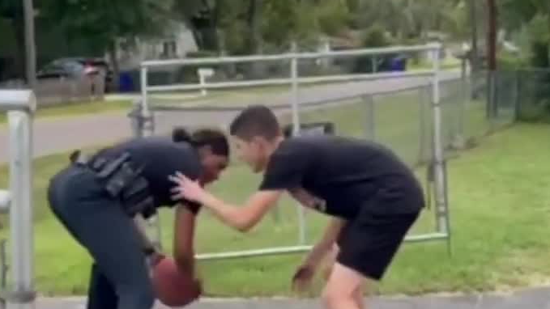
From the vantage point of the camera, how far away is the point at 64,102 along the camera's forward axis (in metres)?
42.2

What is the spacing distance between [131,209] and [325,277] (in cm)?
309

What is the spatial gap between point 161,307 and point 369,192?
2.40 metres

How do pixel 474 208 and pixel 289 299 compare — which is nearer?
pixel 289 299

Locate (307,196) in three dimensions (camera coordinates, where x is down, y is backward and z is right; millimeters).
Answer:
(200, -5740, 152)

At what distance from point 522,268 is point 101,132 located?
18.2m

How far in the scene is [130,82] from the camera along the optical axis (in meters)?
52.8

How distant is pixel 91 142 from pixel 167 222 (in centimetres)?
1228

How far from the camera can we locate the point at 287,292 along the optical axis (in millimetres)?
8174

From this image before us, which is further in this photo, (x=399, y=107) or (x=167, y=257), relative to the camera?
(x=399, y=107)

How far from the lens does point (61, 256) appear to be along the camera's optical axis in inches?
380

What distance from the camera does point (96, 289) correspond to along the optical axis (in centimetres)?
660

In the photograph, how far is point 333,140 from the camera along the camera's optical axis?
18.7 ft

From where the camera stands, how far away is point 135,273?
16.6ft

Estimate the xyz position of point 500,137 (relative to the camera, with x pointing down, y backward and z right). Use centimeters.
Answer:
(-36, -2513, 465)

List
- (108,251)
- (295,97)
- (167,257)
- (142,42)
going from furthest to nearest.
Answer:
(142,42) → (295,97) → (167,257) → (108,251)

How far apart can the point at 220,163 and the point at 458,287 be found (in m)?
3.13

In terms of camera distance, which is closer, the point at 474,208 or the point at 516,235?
the point at 516,235

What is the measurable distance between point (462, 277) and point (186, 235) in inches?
134

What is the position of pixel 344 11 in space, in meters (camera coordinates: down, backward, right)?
(-8.75, -74.01, 4.26)

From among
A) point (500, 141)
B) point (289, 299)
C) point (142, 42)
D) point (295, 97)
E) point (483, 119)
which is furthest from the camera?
point (142, 42)

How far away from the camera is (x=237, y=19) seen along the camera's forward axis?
60.5 m

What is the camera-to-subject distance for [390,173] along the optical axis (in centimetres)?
568
